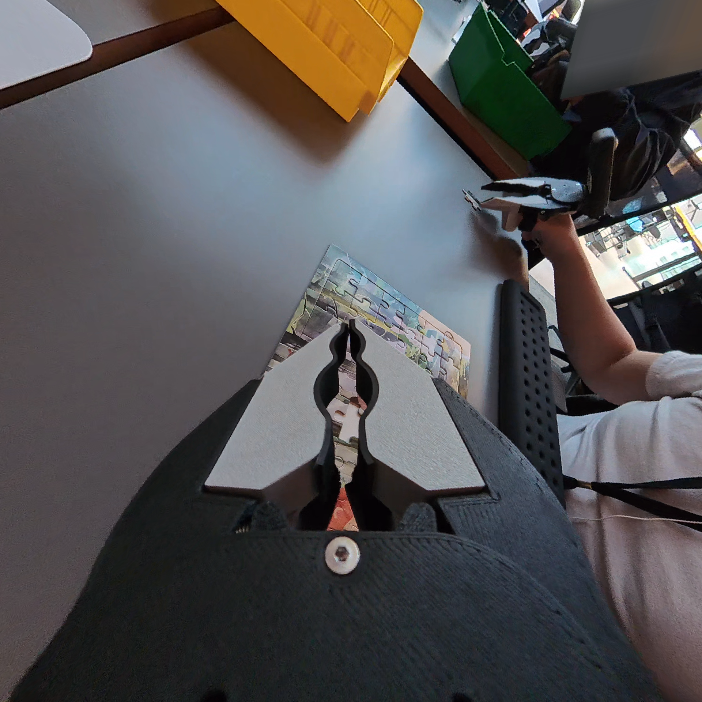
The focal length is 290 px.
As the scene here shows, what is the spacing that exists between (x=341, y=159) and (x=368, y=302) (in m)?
0.21

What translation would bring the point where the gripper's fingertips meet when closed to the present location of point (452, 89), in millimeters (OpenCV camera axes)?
(228, -571, 506)

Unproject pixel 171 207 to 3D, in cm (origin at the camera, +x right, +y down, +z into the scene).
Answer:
(-14.2, -11.3, 23.2)

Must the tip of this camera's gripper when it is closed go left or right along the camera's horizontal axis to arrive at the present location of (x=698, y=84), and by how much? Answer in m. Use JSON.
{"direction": "right", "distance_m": 0.808}

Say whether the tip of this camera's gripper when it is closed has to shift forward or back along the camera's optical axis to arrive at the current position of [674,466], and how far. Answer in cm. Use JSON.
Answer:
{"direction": "forward", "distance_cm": 17.2}

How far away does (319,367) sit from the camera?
10.2cm

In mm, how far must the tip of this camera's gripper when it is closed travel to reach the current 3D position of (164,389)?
128

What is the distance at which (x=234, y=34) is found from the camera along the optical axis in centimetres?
35.3

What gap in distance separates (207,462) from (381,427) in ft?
0.14

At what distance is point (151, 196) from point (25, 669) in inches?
10.79

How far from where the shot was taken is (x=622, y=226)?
381.7 centimetres

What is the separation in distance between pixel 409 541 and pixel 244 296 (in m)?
0.22

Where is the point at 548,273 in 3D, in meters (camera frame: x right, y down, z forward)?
(1.844, -0.722, 2.748)

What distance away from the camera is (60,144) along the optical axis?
0.675 feet

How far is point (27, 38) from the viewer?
0.710 ft

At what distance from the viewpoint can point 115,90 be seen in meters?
0.24

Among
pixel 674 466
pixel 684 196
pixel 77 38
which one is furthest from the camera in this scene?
pixel 684 196

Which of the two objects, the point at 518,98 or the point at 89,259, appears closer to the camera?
the point at 89,259

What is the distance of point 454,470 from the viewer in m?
0.07

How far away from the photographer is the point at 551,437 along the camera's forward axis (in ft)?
1.20

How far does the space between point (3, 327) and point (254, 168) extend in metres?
0.23

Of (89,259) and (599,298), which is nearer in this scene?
(89,259)

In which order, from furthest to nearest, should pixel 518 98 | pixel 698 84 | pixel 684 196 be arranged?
pixel 684 196, pixel 698 84, pixel 518 98

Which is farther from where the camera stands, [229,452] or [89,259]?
[89,259]

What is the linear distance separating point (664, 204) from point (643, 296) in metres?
0.77

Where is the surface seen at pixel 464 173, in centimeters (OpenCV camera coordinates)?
(22.1, -34.6, 57.3)

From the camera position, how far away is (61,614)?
13.4 cm
